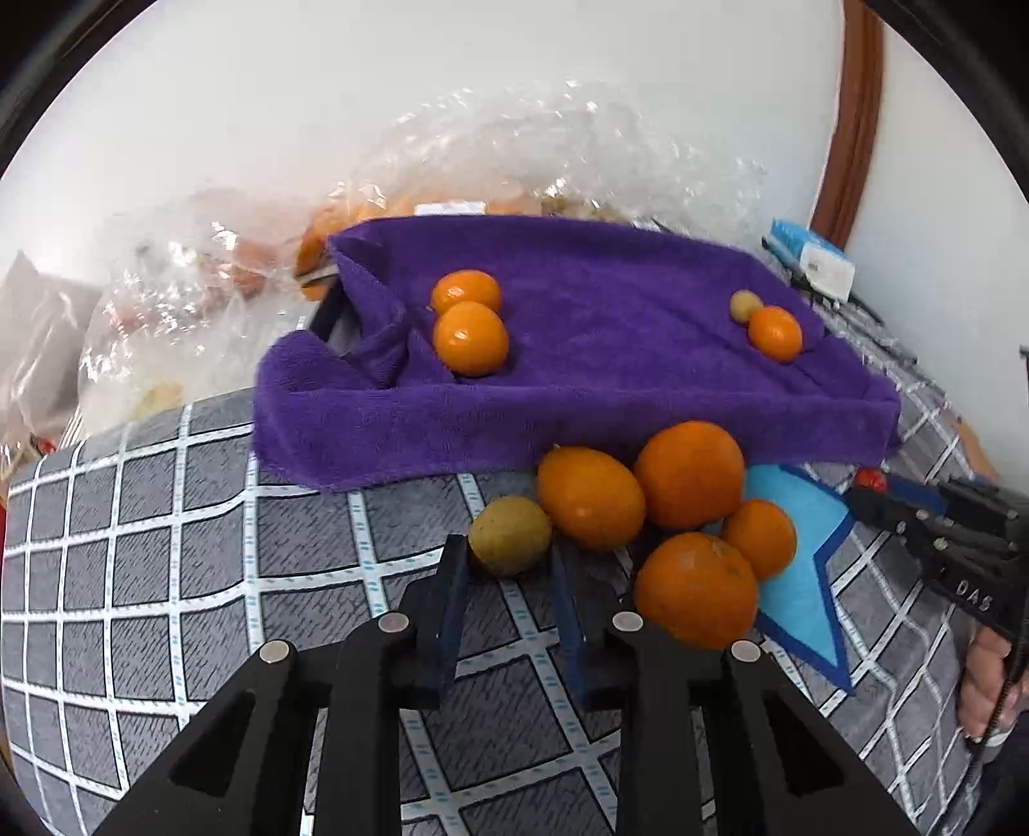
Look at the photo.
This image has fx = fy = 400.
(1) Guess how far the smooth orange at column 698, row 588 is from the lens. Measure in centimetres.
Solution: Maybe 9.4 centimetres.
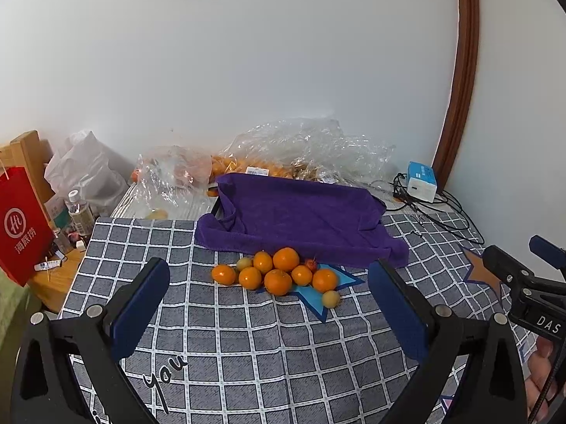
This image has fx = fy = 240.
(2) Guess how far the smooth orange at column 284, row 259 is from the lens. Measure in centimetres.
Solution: Maybe 35.0 centimetres.
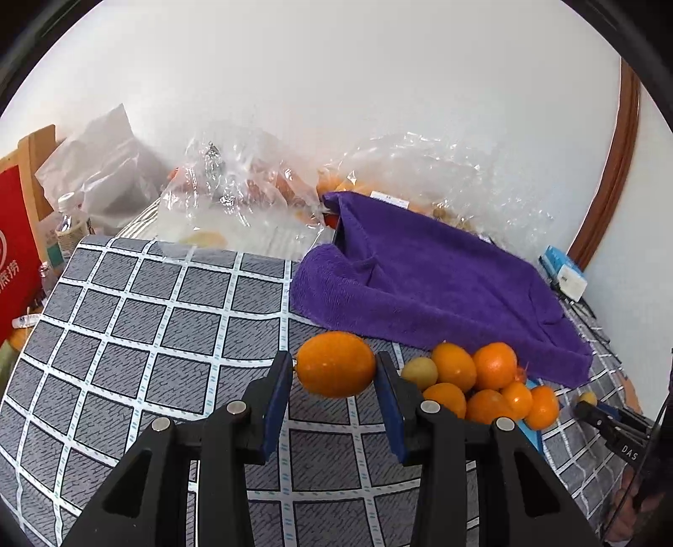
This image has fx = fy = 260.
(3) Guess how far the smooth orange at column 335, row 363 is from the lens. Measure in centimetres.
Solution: Maybe 10.3 centimetres.
